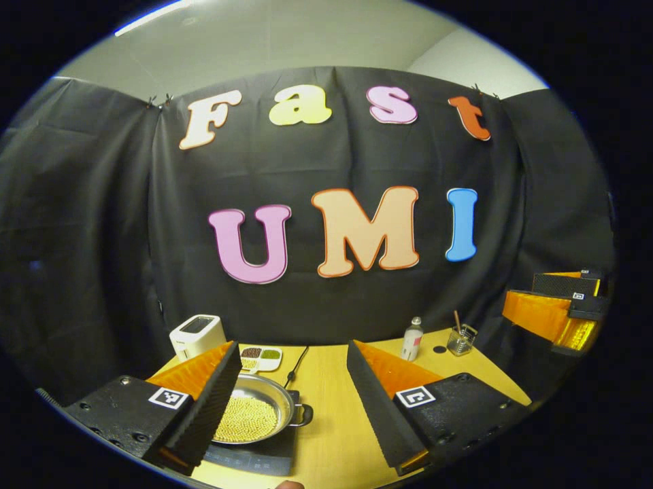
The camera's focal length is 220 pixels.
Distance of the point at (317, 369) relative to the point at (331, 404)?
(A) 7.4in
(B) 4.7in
A
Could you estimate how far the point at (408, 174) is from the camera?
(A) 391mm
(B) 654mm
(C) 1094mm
B
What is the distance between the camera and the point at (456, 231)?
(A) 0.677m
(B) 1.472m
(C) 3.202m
A
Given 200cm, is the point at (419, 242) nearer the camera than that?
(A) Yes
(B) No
A
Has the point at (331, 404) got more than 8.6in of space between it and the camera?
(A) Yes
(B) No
A
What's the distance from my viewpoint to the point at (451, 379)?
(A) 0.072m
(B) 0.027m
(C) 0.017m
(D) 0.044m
A
